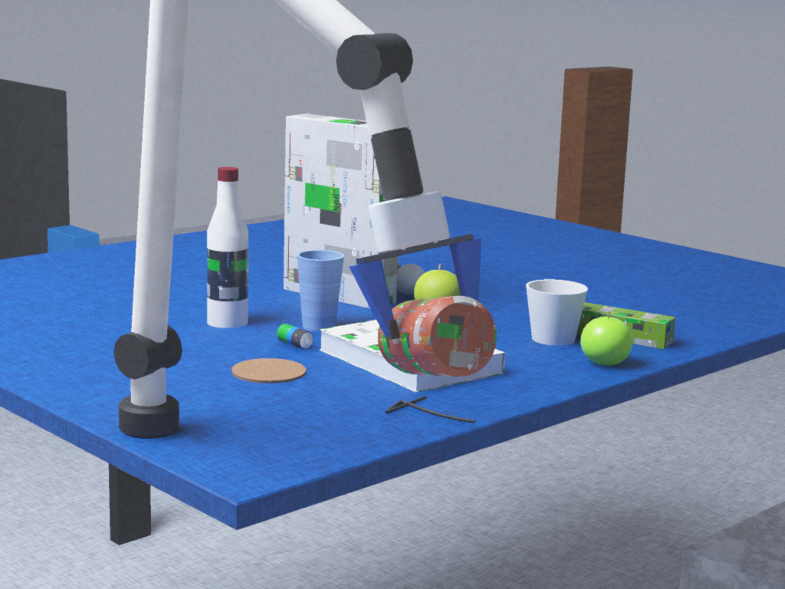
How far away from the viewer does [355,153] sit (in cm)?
209.4

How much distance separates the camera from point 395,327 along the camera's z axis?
1.312 metres

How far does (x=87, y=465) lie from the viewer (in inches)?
153.53

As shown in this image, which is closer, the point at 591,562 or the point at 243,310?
the point at 243,310

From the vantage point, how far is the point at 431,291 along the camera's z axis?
2.067m

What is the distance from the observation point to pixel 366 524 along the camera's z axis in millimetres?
3564

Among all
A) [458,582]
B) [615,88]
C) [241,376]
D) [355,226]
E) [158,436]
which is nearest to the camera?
[158,436]

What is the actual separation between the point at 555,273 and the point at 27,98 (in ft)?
10.034

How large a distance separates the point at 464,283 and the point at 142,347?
0.398 meters

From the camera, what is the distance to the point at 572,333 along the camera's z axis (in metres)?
1.970

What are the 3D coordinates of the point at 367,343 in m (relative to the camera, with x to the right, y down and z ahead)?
(-0.034, 0.067, 1.838)

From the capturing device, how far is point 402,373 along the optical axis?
1.761 meters

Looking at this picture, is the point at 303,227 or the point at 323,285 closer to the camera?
the point at 323,285

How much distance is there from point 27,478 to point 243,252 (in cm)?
205.0

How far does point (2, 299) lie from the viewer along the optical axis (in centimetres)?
211.6

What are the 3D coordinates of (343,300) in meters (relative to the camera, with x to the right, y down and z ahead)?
(-0.077, 0.009, 2.161)

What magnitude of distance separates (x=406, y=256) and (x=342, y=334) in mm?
644

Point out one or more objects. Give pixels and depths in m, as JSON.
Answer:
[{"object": "bulb", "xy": [408, 278], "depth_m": 2.193}, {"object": "jar", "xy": [441, 337], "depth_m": 1.260}]
